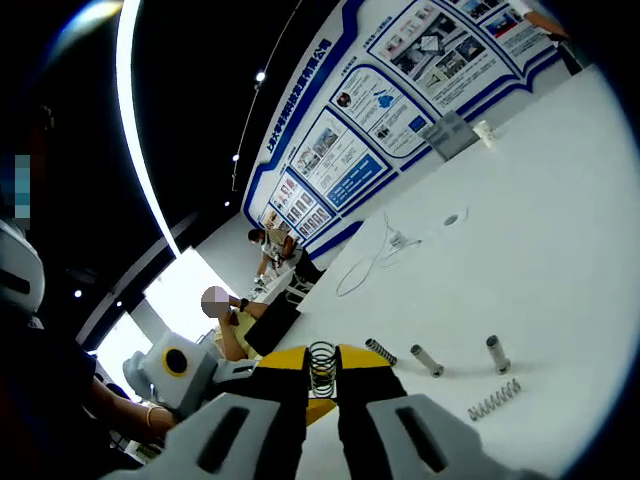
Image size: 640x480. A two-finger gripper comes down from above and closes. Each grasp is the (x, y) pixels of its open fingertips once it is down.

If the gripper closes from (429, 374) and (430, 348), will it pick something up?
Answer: Yes

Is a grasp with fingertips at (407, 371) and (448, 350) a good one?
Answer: Yes

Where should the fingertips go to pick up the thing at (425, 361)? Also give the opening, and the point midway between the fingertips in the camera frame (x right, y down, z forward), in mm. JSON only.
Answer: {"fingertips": [[426, 374], [428, 349]], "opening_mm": 33, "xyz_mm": [113, 124, 184]}

